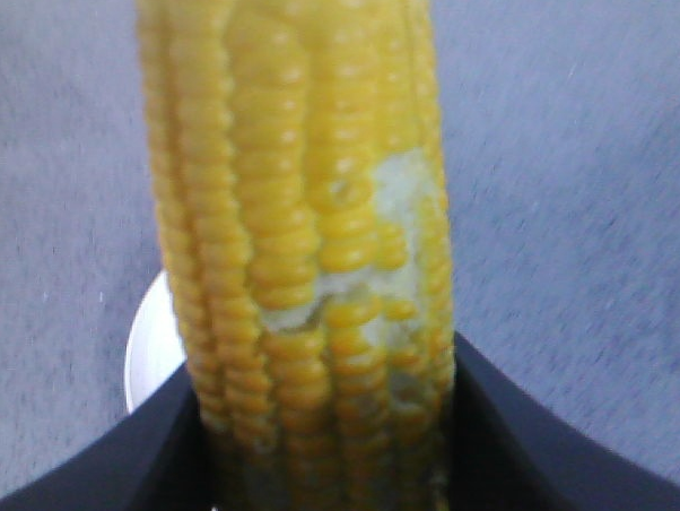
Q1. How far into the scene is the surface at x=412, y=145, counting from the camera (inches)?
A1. approx. 3.3 inches

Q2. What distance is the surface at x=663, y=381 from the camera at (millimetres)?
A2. approx. 361 millimetres

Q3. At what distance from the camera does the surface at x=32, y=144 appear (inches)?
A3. approx. 16.6 inches

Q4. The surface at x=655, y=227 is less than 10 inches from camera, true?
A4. no

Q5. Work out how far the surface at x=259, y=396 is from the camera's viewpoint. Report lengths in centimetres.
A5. approx. 8.9 centimetres

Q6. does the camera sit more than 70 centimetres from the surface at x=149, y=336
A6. no

